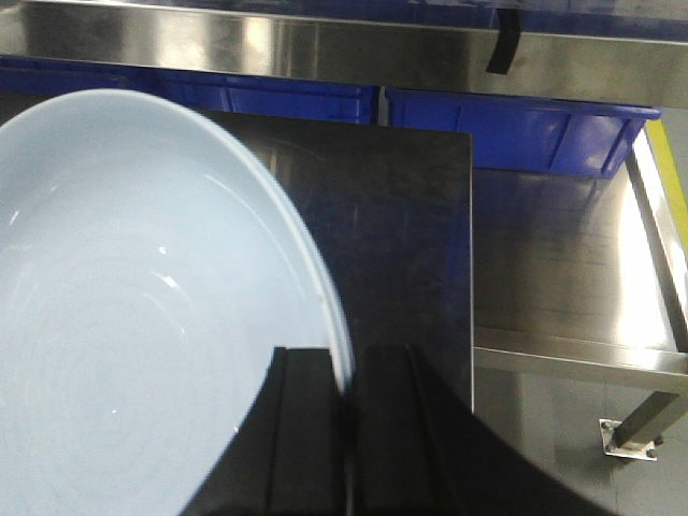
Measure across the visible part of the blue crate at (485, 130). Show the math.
Physical span ~ 44.6 cm
Edge pixels: (389, 123), (631, 142)
Span in the image = sqrt((631 - 389)**2 + (142 - 123)**2) = 243 px
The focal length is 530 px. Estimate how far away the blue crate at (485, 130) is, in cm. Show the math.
Depth = focal length * physical span / span in the image = 530 * 44.6 / 243 = 97.3 cm
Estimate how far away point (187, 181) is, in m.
0.156
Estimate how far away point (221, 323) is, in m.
0.156
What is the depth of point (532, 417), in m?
1.154
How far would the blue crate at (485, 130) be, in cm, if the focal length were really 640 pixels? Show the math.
Depth = focal length * physical span / span in the image = 640 * 44.6 / 243 = 117.5 cm
